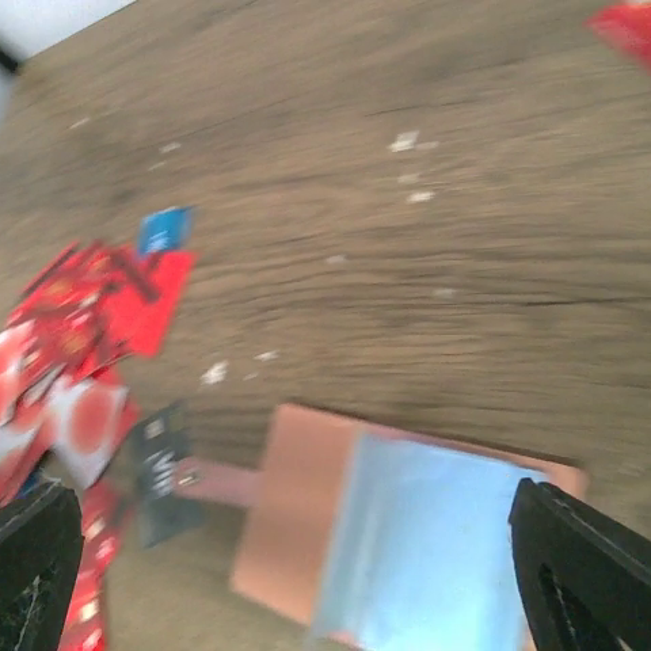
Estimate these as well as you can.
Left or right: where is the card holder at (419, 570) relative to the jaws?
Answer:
right
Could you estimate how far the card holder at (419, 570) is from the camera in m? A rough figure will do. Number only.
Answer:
0.24
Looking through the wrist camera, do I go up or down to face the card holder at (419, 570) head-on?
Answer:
down
